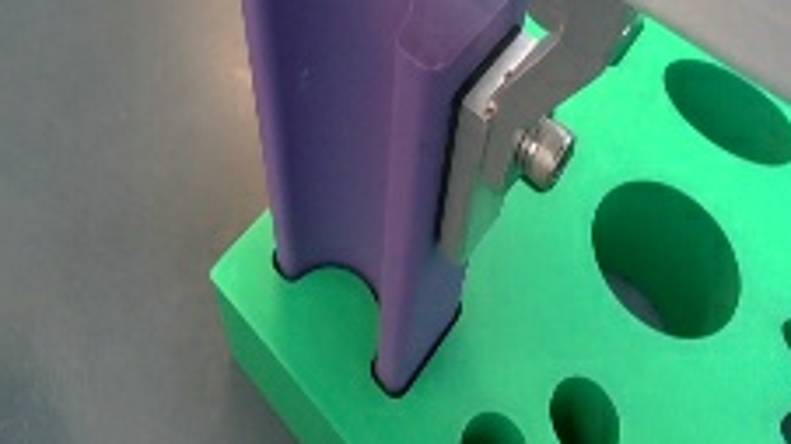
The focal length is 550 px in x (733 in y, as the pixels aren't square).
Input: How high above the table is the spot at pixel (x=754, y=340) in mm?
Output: 49mm.
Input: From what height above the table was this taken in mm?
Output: 206mm.
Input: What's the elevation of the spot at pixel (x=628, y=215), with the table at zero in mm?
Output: 33mm.
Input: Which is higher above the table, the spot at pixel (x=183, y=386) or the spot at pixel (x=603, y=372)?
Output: The spot at pixel (x=603, y=372).
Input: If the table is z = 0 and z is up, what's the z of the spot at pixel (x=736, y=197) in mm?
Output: 49mm.
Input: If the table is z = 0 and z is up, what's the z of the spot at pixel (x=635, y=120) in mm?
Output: 49mm.
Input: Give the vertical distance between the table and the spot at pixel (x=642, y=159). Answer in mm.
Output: 49mm.
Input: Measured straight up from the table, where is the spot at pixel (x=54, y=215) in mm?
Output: 0mm.
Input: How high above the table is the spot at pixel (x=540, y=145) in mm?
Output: 125mm.
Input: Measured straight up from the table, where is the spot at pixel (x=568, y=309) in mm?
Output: 50mm.
